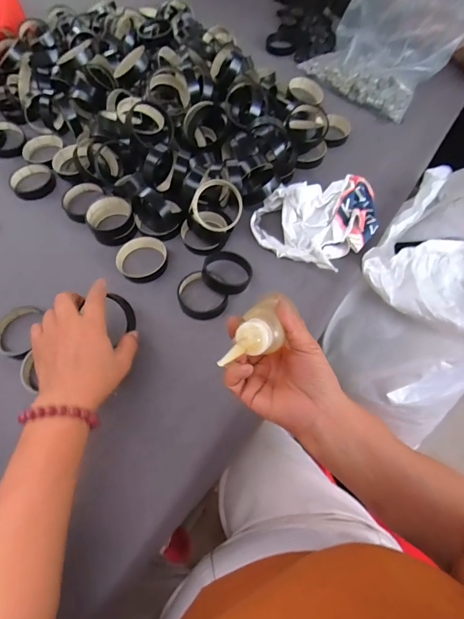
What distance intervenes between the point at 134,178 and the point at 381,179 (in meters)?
0.411

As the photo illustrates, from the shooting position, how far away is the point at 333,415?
30.4 centimetres

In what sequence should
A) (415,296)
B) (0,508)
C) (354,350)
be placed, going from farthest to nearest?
(354,350) → (415,296) → (0,508)

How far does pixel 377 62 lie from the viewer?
67.3 cm

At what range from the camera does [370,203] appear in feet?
1.626

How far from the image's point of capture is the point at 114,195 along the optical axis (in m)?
0.527

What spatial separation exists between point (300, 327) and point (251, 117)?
0.403m

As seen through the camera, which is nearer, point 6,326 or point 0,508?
point 0,508

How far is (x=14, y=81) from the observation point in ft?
2.063

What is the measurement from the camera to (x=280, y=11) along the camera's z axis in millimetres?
812

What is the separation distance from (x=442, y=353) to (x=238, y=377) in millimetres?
344

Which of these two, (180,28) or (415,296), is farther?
(180,28)

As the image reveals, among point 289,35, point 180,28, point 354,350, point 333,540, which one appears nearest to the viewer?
point 333,540

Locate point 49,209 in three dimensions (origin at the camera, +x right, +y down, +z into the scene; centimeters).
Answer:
(-29.6, -16.3, 55.4)

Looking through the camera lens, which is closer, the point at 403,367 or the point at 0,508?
the point at 0,508

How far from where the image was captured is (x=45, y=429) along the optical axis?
0.977 ft

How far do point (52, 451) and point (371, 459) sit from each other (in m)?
0.279

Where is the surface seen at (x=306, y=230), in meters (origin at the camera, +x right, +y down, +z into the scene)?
(0.108, -0.113, 0.490)

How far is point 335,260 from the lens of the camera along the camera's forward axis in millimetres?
482

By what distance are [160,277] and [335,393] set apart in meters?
0.291

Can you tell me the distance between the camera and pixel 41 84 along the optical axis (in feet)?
1.967

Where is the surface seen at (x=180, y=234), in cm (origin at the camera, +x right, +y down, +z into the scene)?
(-7.6, -11.2, 50.9)

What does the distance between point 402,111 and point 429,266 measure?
0.343 metres
